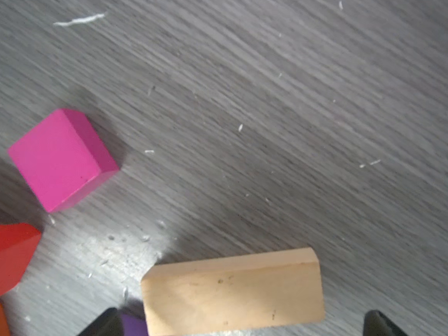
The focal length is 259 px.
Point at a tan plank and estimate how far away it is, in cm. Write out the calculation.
Location: (234, 293)
Edge pixels: (143, 304), (322, 283)
Size in pixels = √((322 − 143)² + (304 − 283)²) = 180 px
Physical size ≈ 7.4 cm
Depth = focal length × physical size ÷ size in pixels = 259 × 7.4 ÷ 180 = 10.6 cm
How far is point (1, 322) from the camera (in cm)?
12.5
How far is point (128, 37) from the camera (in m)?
0.113
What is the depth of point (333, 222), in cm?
11.6
